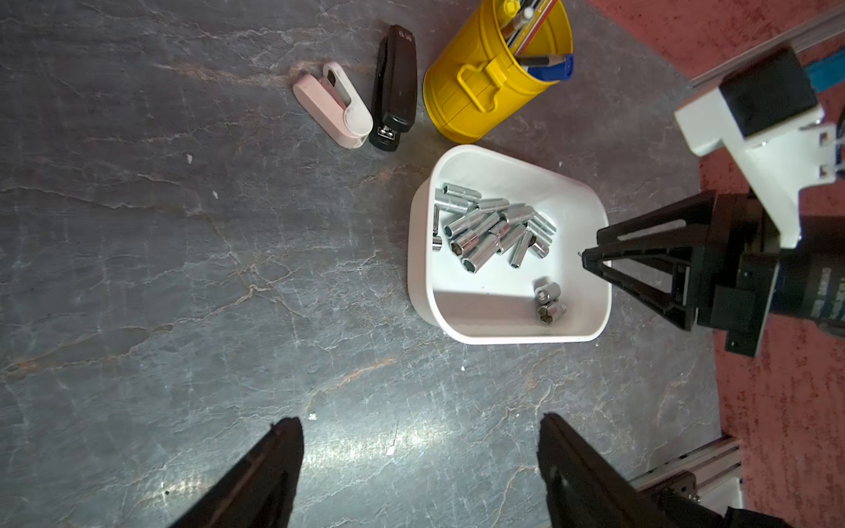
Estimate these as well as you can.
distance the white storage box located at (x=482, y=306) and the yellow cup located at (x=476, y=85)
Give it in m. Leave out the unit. 0.208
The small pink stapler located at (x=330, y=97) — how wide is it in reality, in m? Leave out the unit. 0.042
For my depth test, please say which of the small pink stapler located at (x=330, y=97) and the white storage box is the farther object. white storage box
